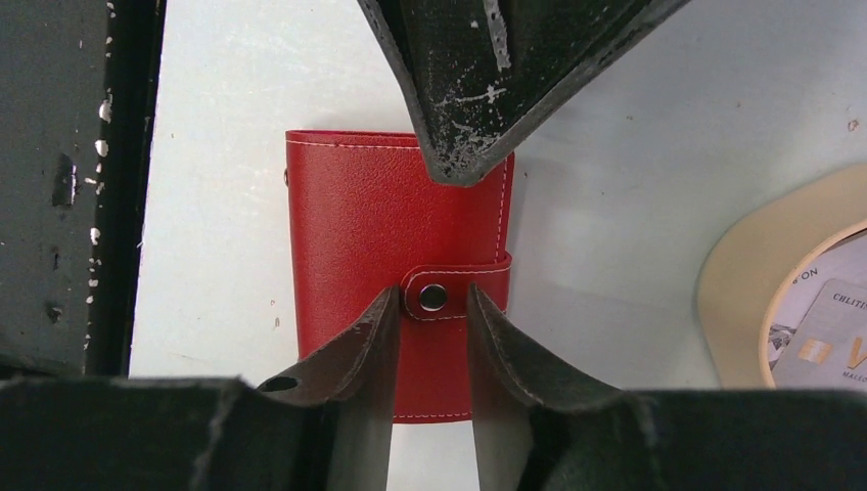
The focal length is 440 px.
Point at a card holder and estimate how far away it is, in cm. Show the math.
Pixel: (390, 229)
Edge pixels: (293, 275), (508, 280)
Size in pixels = √((508 − 293)² + (280 − 275)²) = 215 px
True size ≈ 7.4 cm
Distance = focal length × true size ÷ size in pixels = 440 × 7.4 ÷ 215 = 15.1 cm
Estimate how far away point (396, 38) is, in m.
0.086
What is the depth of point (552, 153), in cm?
16.3
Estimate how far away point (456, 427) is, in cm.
19.8
